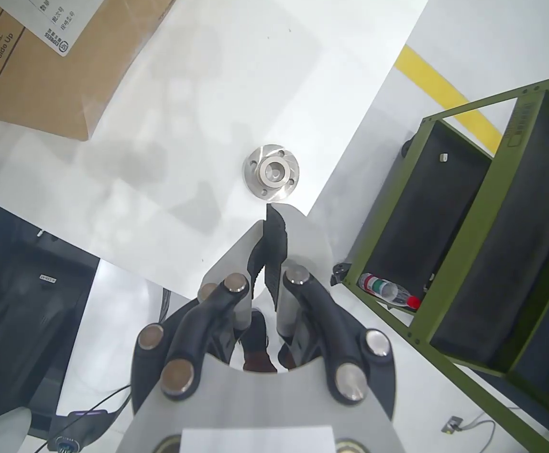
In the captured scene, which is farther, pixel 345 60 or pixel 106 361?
pixel 106 361

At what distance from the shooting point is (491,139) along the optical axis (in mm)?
984

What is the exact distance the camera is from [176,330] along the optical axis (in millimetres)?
70

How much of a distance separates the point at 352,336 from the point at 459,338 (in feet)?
2.395

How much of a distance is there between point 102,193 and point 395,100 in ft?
3.373

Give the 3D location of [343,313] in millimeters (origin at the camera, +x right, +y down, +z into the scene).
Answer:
(22, 29, 77)

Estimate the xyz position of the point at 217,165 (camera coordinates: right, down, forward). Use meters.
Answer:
(-0.061, -0.061, 0.234)

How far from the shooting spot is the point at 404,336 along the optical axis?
1.805 feet

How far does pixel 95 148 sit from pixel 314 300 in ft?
0.833

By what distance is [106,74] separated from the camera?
0.180 m

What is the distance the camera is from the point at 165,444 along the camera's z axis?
0.046 metres

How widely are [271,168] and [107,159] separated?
161mm

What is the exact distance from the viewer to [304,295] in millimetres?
82

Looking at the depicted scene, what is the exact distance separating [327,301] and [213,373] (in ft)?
0.136

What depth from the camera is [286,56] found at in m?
0.224

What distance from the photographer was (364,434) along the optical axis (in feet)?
0.162

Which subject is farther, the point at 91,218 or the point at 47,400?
the point at 47,400

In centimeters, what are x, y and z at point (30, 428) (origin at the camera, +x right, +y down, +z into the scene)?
(-72.5, 60.6, 57.8)

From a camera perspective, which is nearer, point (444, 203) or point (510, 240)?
point (510, 240)

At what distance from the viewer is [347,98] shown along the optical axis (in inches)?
9.44

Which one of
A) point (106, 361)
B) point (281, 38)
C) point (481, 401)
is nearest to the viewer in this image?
point (281, 38)

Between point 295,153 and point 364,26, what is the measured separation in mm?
155

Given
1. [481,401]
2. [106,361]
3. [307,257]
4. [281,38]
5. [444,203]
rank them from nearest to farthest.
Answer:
[307,257], [281,38], [481,401], [106,361], [444,203]
